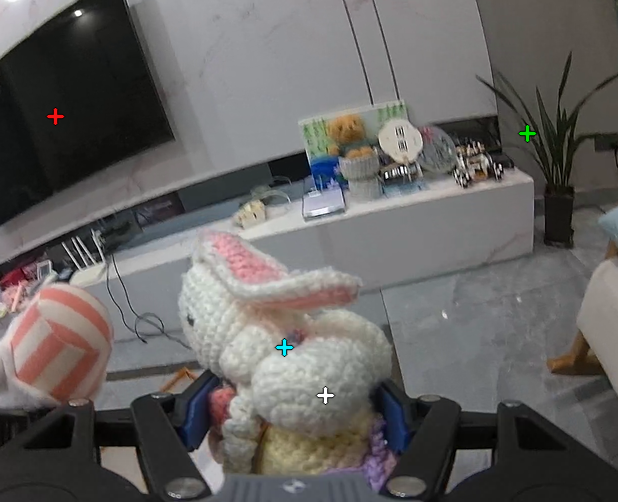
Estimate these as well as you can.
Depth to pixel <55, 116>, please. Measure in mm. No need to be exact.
approximately 1174 mm

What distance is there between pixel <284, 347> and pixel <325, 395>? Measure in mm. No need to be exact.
approximately 20 mm

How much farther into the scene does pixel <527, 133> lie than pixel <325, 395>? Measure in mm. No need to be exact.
approximately 1229 mm

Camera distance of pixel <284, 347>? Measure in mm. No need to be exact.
approximately 108 mm

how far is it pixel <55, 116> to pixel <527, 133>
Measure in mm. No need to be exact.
approximately 1893 mm

